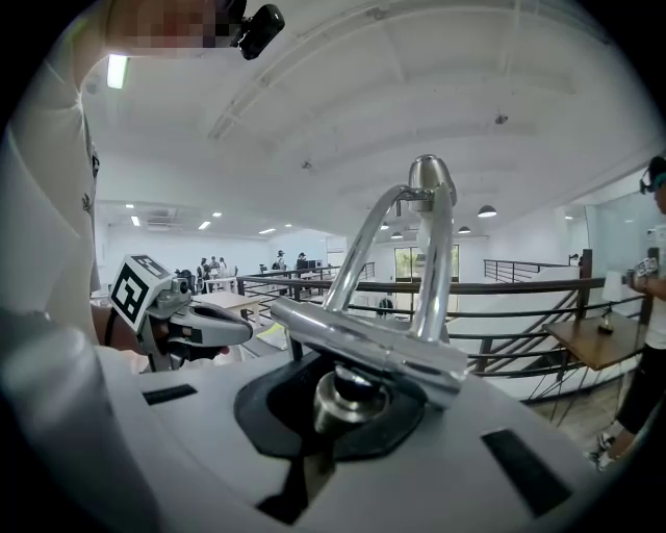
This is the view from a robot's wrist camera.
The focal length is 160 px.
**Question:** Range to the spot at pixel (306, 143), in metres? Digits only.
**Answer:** 2.74

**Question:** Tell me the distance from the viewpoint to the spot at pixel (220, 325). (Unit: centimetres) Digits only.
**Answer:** 16

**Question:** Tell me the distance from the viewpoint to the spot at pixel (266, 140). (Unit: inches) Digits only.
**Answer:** 97

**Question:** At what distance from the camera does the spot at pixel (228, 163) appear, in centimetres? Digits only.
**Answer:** 238

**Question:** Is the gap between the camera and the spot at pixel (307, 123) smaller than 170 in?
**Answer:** yep

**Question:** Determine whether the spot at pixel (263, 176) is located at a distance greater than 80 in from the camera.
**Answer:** yep

